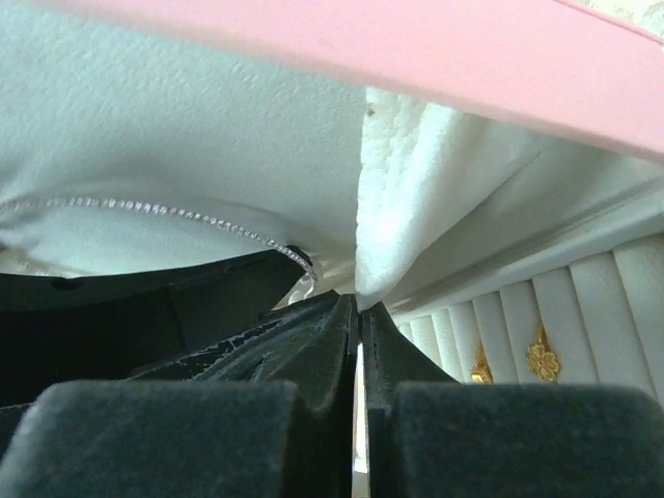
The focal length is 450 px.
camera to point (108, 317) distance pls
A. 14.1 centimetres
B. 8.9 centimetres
A.
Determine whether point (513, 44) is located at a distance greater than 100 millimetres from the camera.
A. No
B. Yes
A.
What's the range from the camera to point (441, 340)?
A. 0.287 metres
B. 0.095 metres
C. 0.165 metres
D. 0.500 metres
C.
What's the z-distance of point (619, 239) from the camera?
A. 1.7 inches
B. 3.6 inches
B.
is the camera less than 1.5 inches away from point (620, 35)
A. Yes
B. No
B.
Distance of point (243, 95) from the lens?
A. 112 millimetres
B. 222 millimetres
A.
